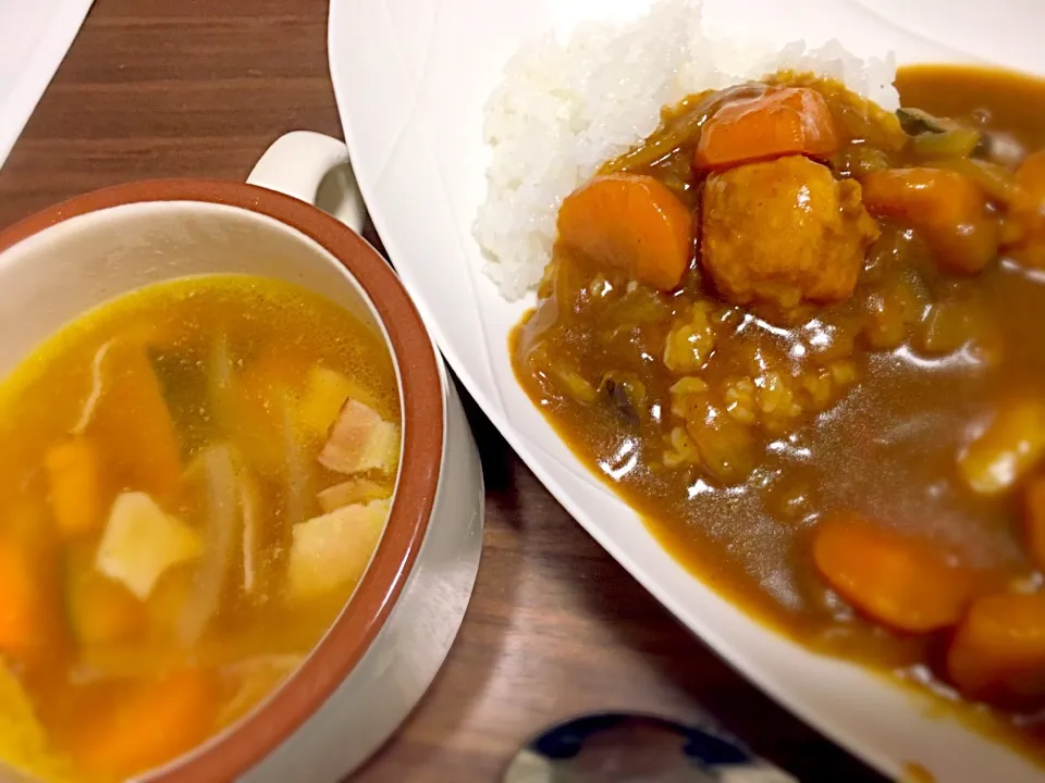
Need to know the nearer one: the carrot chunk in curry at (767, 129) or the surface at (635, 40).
The carrot chunk in curry at (767, 129)
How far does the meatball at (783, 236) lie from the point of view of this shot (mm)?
About 273 millimetres
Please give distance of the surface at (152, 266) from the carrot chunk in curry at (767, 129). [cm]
About 13.5 centimetres
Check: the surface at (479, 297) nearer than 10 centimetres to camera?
No
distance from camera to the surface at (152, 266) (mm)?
About 264 millimetres
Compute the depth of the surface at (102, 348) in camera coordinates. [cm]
About 26.7 centimetres
